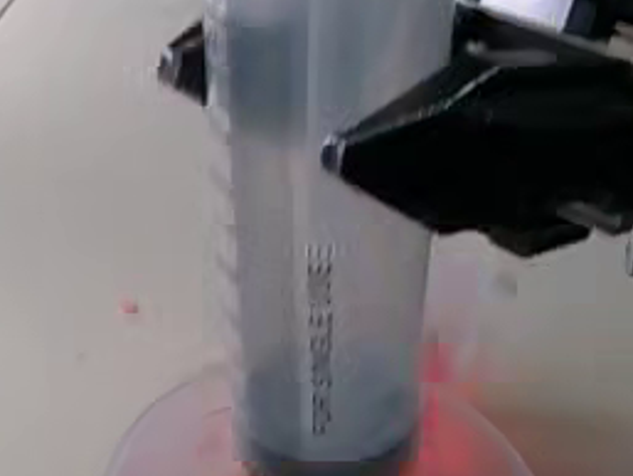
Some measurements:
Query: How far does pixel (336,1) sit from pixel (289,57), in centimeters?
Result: 1 centimeter
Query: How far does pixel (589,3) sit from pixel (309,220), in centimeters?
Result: 7 centimeters
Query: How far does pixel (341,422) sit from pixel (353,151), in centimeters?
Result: 6 centimeters
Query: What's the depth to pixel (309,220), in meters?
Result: 0.16 meters
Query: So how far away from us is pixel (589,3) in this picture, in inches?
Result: 7 inches
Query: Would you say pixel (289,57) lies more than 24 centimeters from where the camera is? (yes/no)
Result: no
